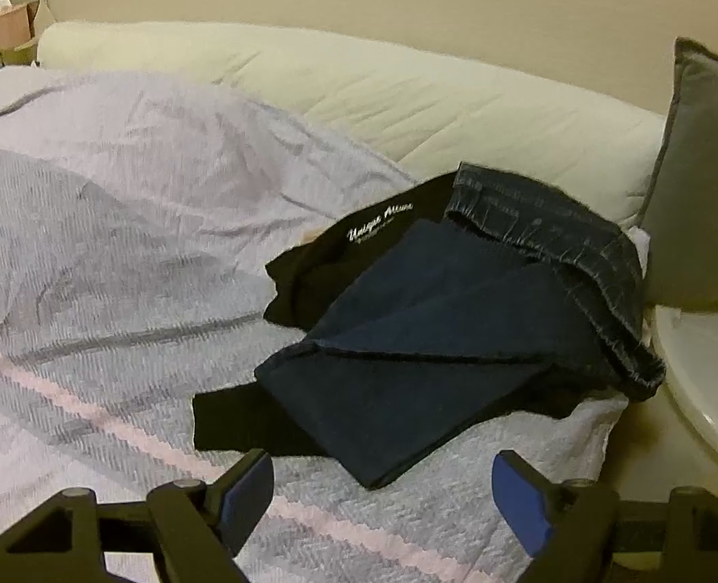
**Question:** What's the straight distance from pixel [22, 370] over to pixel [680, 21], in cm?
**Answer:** 110.8 cm

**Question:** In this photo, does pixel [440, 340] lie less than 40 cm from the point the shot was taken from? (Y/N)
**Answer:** N

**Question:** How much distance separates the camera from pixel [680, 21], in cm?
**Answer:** 62.0 cm

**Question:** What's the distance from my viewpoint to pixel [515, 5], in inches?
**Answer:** 28.8 in

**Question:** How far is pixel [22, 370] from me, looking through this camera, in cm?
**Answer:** 57.2 cm

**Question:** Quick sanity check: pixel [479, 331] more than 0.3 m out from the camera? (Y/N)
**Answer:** Y

